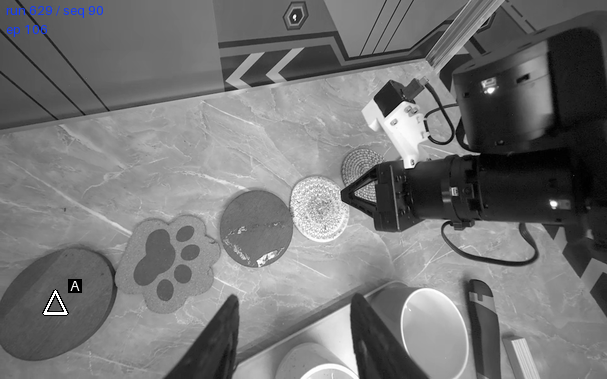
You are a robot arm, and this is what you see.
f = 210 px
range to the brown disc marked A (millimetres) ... 249
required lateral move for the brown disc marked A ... left
